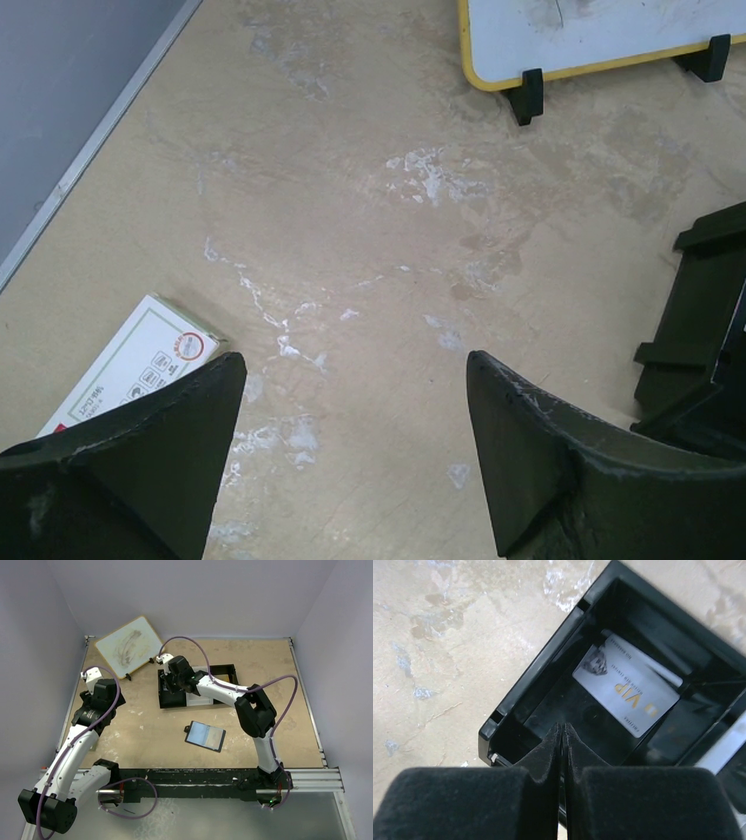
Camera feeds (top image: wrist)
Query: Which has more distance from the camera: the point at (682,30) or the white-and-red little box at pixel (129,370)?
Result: The point at (682,30).
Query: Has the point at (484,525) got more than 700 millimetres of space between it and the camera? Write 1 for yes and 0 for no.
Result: 0
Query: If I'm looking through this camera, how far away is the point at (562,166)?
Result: 34.6 centimetres.
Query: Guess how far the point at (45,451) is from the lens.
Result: 7.0 centimetres.
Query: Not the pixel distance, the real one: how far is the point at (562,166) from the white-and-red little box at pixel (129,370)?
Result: 33.2 centimetres.
